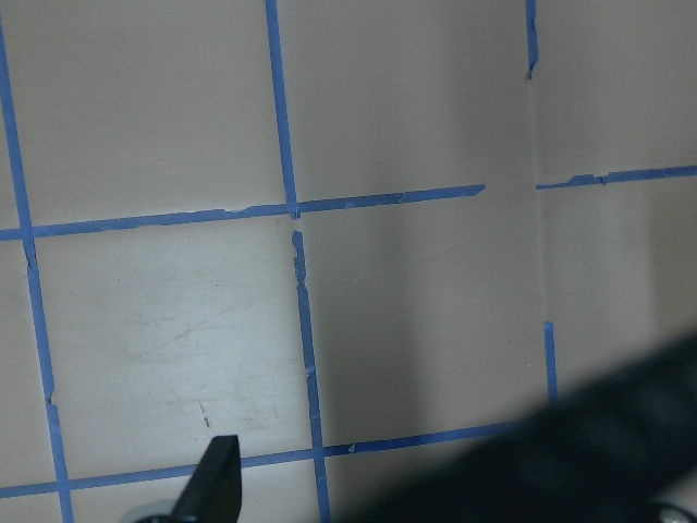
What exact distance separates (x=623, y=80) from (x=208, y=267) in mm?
444

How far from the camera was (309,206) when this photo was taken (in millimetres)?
479

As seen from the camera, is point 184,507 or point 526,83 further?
point 526,83

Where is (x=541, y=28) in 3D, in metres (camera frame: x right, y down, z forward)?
(0.184, -0.226, 0.486)

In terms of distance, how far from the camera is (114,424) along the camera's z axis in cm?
47.8

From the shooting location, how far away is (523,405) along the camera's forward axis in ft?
1.685

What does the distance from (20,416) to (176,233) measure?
0.225 metres

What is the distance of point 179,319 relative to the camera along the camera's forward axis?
1.561ft

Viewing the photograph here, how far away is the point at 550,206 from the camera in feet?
1.642

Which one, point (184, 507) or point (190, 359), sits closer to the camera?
point (184, 507)

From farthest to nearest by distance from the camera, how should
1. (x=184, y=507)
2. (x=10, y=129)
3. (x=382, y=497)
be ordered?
(x=382, y=497)
(x=10, y=129)
(x=184, y=507)

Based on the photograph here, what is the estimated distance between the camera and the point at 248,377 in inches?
19.12

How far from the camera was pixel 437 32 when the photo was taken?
477mm

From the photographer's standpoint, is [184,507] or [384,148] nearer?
[184,507]

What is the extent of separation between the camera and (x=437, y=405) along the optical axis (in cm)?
50.5

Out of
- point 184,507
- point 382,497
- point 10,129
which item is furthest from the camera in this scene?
point 382,497

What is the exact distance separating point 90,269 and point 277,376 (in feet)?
0.652

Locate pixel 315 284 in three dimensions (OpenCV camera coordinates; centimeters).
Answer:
(-3.5, 2.0, 48.5)

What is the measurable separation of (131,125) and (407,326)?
0.319 meters

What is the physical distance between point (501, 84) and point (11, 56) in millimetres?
448

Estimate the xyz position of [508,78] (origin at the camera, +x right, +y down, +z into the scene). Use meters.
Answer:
(0.151, -0.178, 0.487)

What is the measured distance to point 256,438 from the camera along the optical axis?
0.491m

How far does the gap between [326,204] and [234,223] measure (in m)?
0.088
